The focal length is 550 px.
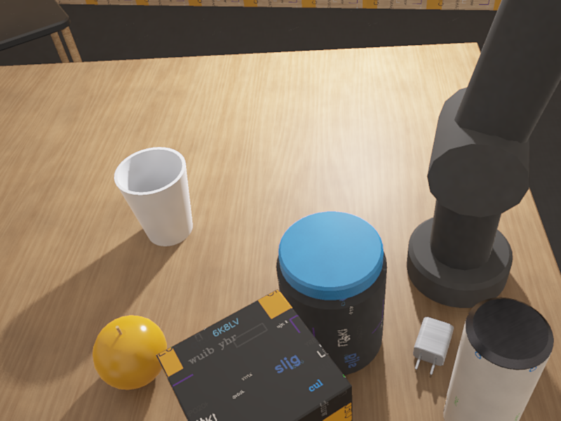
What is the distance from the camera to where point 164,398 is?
483 millimetres

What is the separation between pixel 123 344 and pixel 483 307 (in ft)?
0.93

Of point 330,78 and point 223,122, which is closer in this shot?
point 223,122

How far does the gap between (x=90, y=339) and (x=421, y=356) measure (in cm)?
31.0

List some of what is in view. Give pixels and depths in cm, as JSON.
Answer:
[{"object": "plug", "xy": [433, 342], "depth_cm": 47.8}, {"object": "jar", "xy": [336, 284], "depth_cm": 39.8}, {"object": "can", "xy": [498, 361], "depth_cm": 33.8}, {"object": "cup", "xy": [162, 204], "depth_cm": 55.8}]

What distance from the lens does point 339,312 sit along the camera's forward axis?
0.41 metres

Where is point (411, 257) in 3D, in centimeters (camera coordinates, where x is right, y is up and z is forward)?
(12.5, -4.5, 52.7)

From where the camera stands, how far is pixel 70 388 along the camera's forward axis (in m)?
0.50

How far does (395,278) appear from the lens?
551mm

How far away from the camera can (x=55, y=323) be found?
0.55 meters

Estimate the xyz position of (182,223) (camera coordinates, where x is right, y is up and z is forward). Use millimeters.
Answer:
(-105, -14, 597)

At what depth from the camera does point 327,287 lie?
39.7 centimetres

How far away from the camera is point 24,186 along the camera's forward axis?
0.71 m

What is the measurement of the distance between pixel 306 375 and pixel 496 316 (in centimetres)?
15.7

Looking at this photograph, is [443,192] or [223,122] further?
[223,122]

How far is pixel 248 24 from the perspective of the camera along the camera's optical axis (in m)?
2.73

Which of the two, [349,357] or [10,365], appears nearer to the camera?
[349,357]

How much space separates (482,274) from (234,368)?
31.0cm
